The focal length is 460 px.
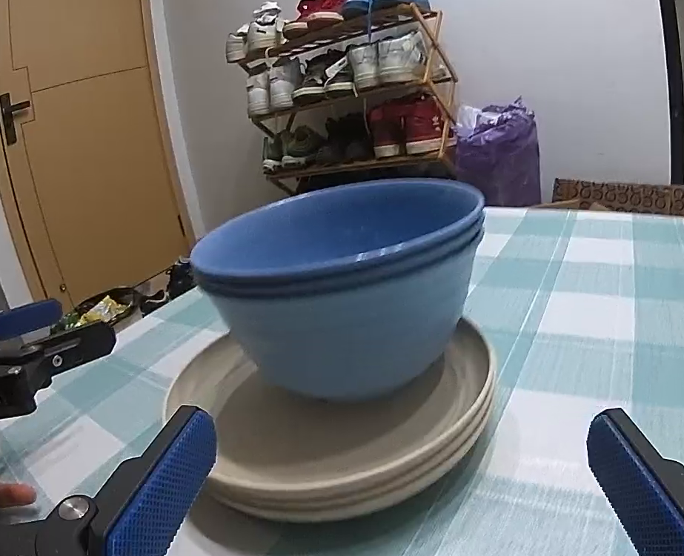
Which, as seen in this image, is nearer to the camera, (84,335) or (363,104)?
(84,335)

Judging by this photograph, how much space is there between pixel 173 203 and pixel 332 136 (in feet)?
3.755

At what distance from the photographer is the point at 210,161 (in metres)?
2.160

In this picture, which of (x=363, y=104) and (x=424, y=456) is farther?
(x=363, y=104)

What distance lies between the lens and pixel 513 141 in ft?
3.401

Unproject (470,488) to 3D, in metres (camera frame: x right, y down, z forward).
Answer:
(0.061, 0.105, 0.202)

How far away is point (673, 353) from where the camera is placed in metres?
0.250

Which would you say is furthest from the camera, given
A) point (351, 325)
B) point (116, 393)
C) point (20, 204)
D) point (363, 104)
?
point (20, 204)

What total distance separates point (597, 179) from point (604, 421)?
133.3 centimetres

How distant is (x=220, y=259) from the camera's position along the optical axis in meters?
0.266

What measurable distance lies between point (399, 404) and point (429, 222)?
0.121m

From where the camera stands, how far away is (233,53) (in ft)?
4.621

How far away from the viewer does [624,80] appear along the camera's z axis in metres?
1.014

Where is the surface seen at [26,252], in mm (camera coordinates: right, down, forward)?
(-1371, -113, 1613)

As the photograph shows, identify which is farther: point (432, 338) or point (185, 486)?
point (432, 338)

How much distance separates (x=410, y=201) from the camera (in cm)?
31.0

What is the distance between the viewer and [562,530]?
0.534 ft

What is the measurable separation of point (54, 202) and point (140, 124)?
577 millimetres

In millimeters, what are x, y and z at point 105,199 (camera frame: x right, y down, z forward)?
(-1117, -365, 1909)

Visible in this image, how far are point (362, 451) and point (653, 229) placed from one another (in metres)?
0.464

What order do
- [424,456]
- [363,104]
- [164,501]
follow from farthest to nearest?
[363,104], [424,456], [164,501]

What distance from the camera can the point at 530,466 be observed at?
0.204 meters

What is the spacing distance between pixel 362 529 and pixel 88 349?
16.1 centimetres
